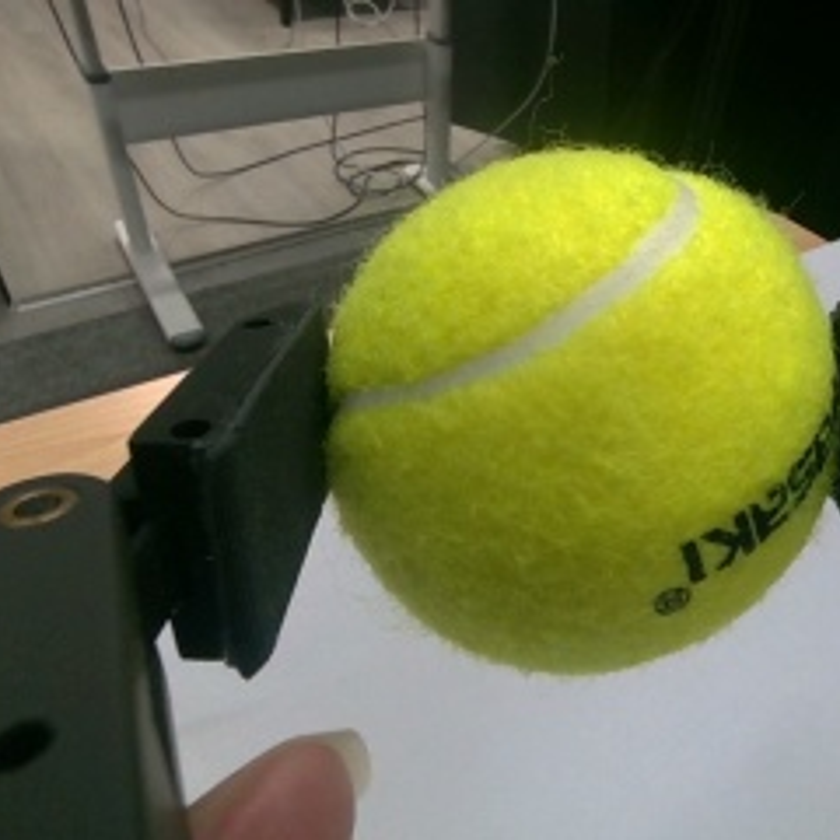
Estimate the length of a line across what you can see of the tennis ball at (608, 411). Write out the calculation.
True span ≈ 5.3 cm
Edge pixels: (337, 411), (834, 411)
Span in pixels = 834 − 337 = 497 px
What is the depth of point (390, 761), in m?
0.27
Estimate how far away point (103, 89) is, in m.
1.48
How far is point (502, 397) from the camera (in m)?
0.07
